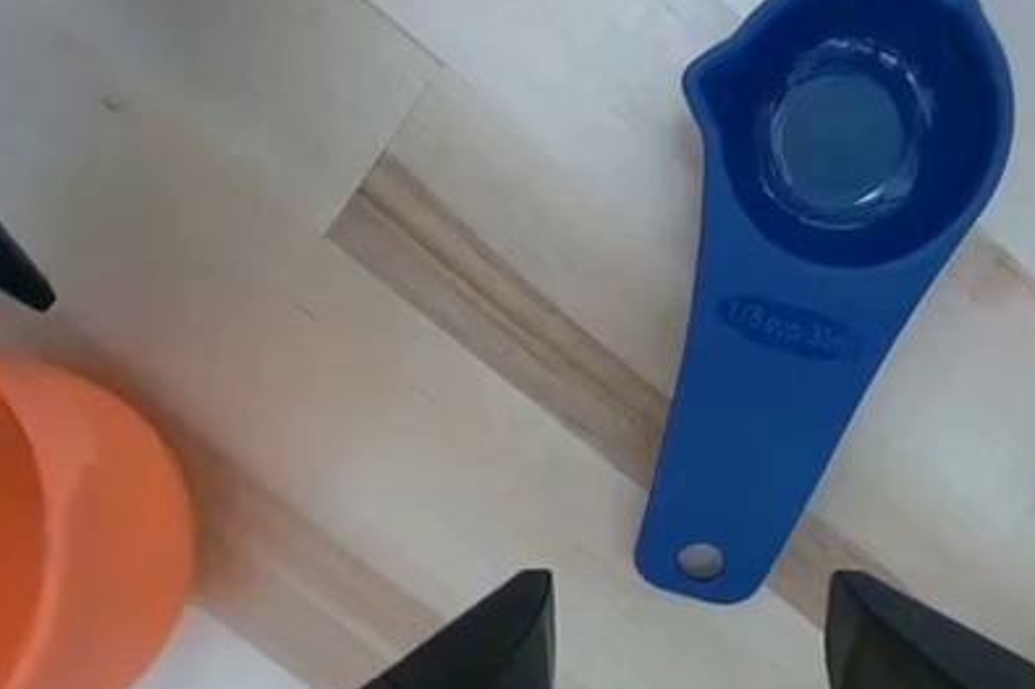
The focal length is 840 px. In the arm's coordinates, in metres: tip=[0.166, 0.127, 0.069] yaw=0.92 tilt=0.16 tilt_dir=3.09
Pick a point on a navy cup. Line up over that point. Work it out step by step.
Navy cup: at (816, 276)
Going straight down, the gripper lands at: (696, 491)
Gap right in the picture ≈ 0.019 m
Gap up in the picture ≈ 0.042 m
Picture right, in the arm's axes = (cos(yaw), sin(yaw)) = (cos(0.92), sin(0.92)) = (0.606, 0.796)
Picture up, in the arm's axes = (-sin(yaw), cos(yaw)) = (-0.796, 0.606)
Move = gap right × picture right + gap up × picture up = 0.019 × (0.606, 0.796) + 0.042 × (-0.796, 0.606) = (-0.022, 0.041) m
Goal = tip + move = (0.166, 0.127) + (-0.022, 0.041) = (0.144, 0.168) m
Length of the move = √((-0.022)² + 0.041²) = 0.047 m
Lined up to begin with (within 0.02 m)? 0.047 ≥ 0.02, so no
